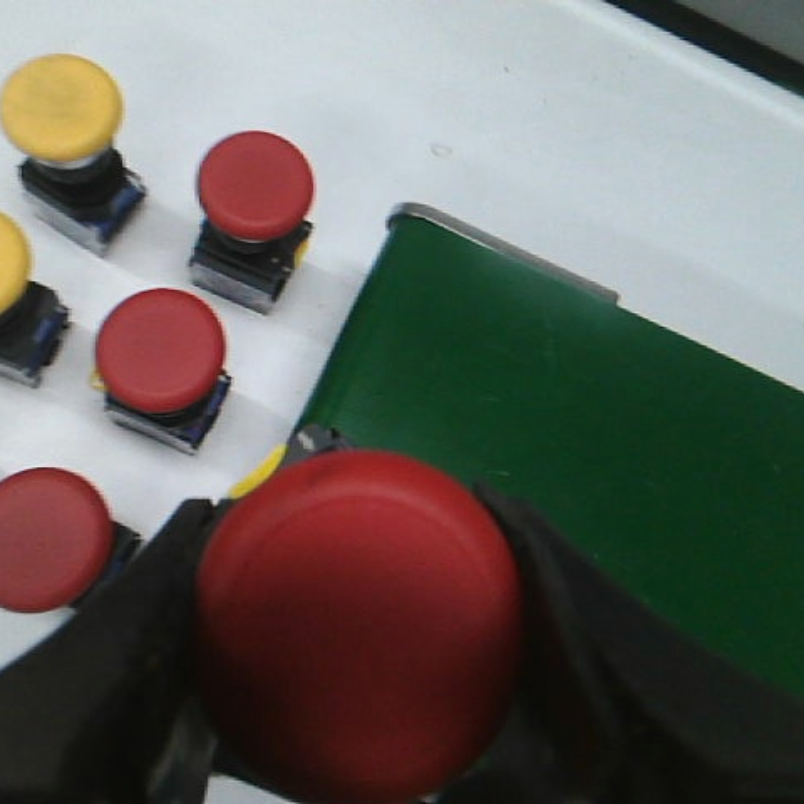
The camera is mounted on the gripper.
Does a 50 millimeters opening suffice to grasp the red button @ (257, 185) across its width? Yep
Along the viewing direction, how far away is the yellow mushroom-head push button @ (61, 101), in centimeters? I'd estimate 26.0 centimeters.
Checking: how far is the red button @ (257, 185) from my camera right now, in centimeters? It's about 26.2 centimeters away.
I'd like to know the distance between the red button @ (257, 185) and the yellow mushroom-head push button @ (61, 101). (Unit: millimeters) Just about 66 millimeters.
